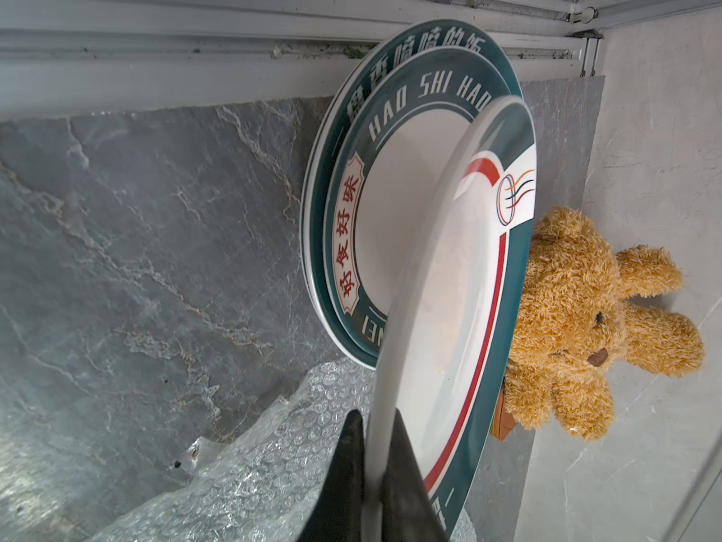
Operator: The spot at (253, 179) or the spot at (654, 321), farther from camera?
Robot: The spot at (654, 321)
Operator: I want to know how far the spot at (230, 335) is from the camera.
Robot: 16 centimetres
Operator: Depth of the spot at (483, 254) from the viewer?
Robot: 18 centimetres
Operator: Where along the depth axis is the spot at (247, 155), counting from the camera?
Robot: 14 centimetres
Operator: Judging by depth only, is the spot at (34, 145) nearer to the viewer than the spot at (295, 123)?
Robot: Yes
